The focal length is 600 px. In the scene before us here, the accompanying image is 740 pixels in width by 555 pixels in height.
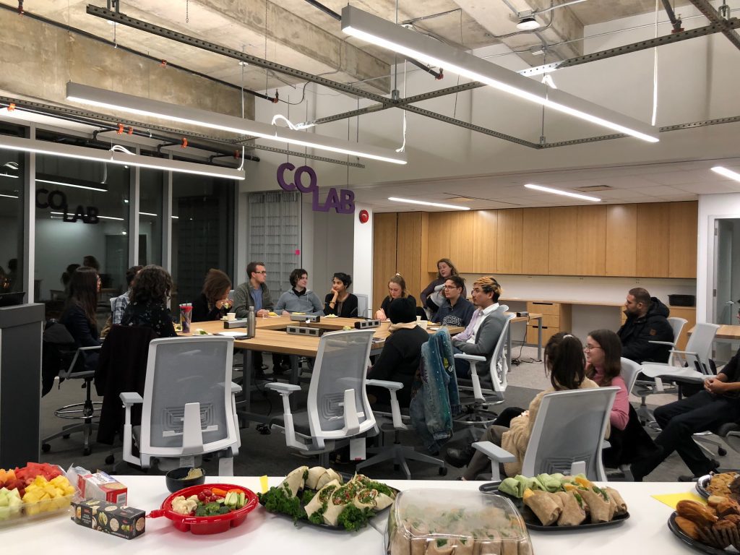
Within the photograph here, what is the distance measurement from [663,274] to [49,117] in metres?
9.77

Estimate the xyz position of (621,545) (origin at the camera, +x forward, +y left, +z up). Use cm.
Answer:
(155, -65, -70)

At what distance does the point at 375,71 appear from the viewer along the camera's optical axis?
8.35 metres

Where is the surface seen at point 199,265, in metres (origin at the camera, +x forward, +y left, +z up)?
(9.87, 2.83, 0.20)

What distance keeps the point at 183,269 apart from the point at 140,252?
853mm

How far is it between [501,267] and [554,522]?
10972 millimetres

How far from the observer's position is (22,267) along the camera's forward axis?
288 inches

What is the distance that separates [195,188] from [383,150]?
4.21 m

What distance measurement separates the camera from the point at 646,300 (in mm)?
5906

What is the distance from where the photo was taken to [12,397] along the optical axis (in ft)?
8.96

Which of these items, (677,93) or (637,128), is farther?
(677,93)

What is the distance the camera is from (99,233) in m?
8.25

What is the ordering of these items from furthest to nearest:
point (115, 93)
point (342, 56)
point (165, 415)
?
point (342, 56), point (115, 93), point (165, 415)

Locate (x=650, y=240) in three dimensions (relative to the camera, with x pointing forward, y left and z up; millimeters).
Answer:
(10586, -4975, 661)

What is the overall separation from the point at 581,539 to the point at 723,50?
656cm

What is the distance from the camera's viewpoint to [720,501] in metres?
1.56

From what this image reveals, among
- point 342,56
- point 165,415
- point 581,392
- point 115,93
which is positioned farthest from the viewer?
point 342,56

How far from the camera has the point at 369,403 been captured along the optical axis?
4102 millimetres

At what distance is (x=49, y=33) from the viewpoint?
261 inches

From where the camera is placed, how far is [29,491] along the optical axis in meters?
1.62

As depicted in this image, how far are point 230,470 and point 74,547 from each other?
5.90 feet

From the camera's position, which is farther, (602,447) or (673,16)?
(673,16)

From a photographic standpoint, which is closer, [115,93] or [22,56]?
[115,93]
